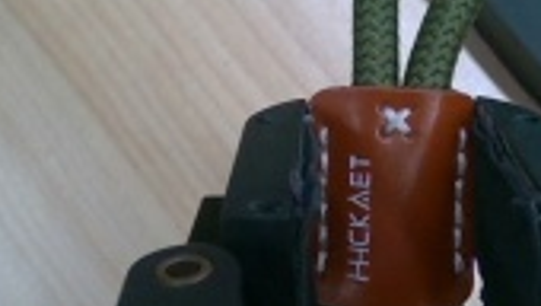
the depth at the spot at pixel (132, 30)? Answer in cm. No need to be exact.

26cm

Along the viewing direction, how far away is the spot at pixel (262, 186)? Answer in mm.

78mm

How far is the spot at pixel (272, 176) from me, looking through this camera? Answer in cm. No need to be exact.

8cm

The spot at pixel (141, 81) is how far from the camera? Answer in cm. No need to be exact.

26cm

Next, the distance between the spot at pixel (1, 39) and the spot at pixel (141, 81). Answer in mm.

56mm

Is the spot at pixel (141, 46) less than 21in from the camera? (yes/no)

yes

